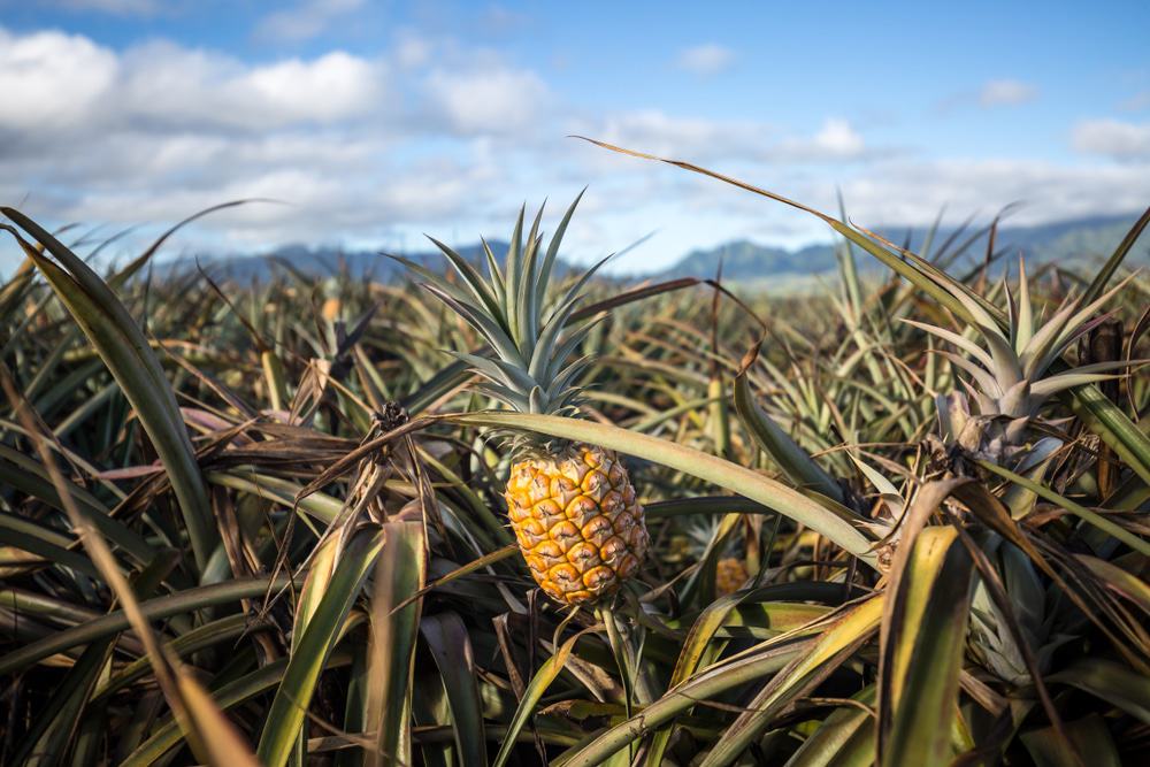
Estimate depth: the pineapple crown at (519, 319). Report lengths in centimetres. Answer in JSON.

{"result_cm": 78.7}

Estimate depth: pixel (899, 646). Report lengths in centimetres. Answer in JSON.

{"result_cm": 60.0}

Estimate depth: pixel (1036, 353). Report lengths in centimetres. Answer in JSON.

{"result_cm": 70.3}

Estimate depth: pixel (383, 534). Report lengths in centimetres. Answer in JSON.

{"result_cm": 85.9}

